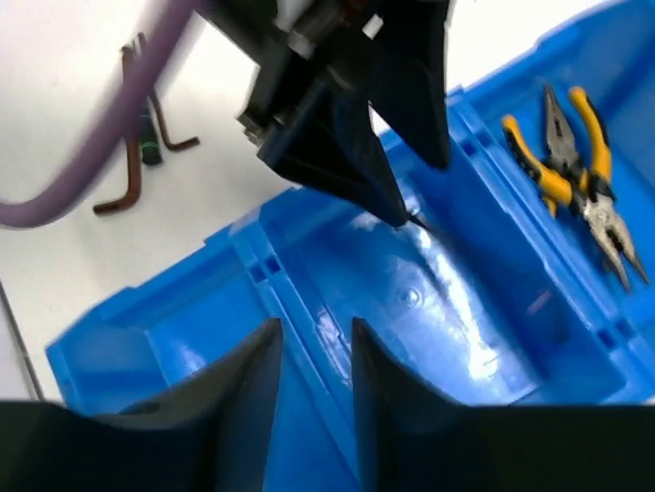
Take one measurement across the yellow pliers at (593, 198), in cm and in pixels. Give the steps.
True size ≈ 15.0 cm
Edges: (546, 118), (642, 280)
Size in the image = √((642 - 546)² + (280 - 118)²) = 188 px
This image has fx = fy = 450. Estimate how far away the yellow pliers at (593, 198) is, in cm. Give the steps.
Distance = focal length × true size / size in the image = 450 × 15.0 / 188 = 35.9 cm
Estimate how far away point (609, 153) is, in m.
0.340
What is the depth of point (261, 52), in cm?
17.9
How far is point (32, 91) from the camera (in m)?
0.469
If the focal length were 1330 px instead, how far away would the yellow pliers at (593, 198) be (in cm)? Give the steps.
Distance = focal length × true size / size in the image = 1330 × 15.0 / 188 = 106.1 cm
